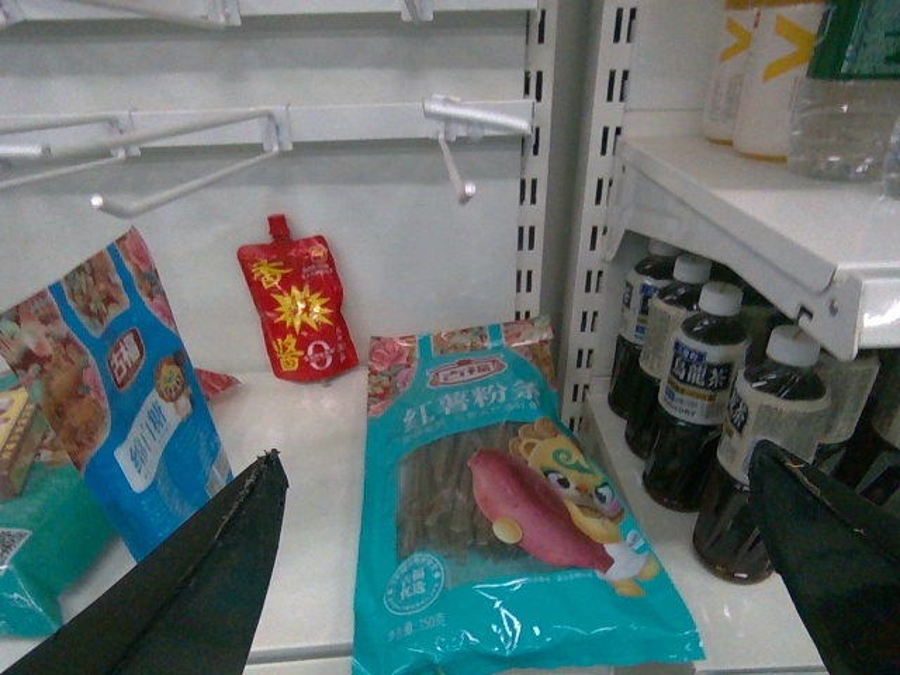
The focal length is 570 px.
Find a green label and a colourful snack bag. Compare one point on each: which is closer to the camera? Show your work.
Green label: pixel (858, 42), depth ≈ 33.3 cm
Colourful snack bag: pixel (291, 277), depth ≈ 57.2 cm
Comparison: 33.3 < 57.2
Answer: green label
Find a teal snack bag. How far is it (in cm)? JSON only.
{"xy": [504, 554], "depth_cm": 35.9}
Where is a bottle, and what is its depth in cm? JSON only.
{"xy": [708, 350], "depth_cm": 43.5}
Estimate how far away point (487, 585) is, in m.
0.34
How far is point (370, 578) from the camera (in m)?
0.37
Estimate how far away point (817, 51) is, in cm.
35.5
